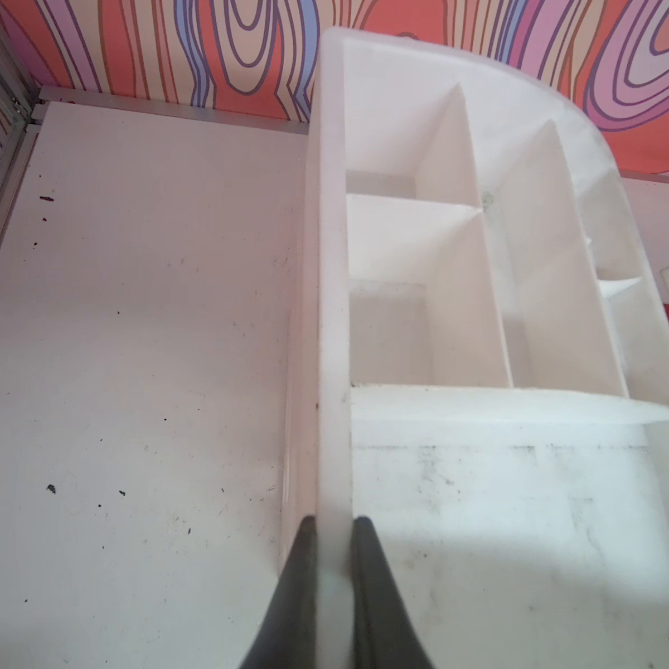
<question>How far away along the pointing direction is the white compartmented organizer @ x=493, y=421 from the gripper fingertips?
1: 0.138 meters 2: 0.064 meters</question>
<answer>2</answer>
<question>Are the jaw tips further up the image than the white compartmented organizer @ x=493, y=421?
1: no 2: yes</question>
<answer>1</answer>
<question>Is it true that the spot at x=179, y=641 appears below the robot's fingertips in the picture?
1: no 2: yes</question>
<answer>2</answer>
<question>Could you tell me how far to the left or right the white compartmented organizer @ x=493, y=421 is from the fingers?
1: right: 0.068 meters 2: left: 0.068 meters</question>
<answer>1</answer>
